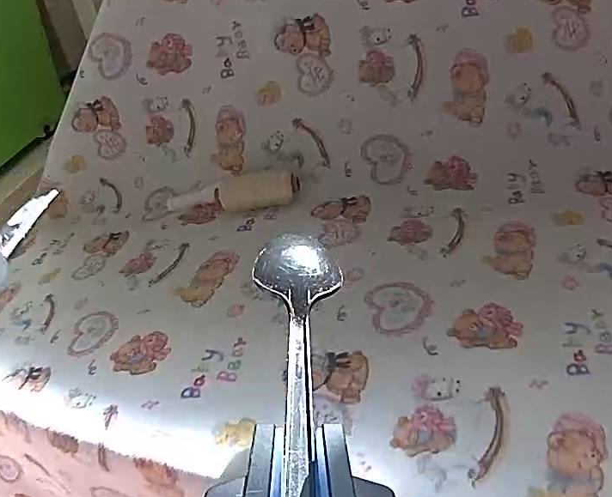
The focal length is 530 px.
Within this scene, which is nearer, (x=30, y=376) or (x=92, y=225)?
(x=30, y=376)

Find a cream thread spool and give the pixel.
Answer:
(250, 191)

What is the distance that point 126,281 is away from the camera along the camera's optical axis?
1.039ft

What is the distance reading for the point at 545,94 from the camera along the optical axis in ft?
0.985

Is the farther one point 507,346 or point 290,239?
point 507,346

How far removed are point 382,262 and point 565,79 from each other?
169mm

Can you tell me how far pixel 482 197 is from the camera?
1.012 feet

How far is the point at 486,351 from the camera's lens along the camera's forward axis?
0.213m

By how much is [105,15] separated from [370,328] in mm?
284

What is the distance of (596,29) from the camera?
271 millimetres

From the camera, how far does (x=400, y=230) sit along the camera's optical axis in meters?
0.298

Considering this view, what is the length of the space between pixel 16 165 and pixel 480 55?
1.562 feet

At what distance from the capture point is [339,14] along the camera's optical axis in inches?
12.38

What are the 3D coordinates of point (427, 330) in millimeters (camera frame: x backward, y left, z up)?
(-230, -55, -36)

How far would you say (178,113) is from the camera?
37.9 centimetres

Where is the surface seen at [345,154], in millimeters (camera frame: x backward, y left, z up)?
(-352, -26, 64)

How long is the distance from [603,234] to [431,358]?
13.1cm

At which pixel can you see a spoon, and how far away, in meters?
[297, 273], 0.177 meters

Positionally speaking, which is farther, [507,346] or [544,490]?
[507,346]
